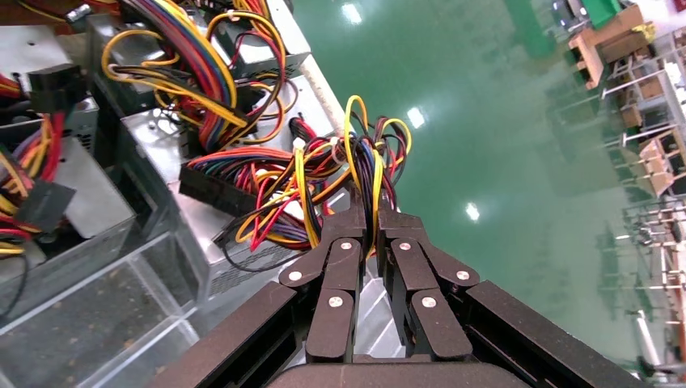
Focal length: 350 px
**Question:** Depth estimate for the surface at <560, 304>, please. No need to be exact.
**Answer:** The camera sees the surface at <560, 304> at a depth of 296 cm.

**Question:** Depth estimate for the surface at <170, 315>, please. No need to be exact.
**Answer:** The camera sees the surface at <170, 315> at a depth of 31 cm.

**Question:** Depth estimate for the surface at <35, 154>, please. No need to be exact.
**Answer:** The camera sees the surface at <35, 154> at a depth of 19 cm.

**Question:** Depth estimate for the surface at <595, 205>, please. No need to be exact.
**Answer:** The camera sees the surface at <595, 205> at a depth of 403 cm.

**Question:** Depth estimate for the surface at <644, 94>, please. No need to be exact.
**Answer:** The camera sees the surface at <644, 94> at a depth of 490 cm.

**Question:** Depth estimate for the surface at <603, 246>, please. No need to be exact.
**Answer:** The camera sees the surface at <603, 246> at a depth of 391 cm.

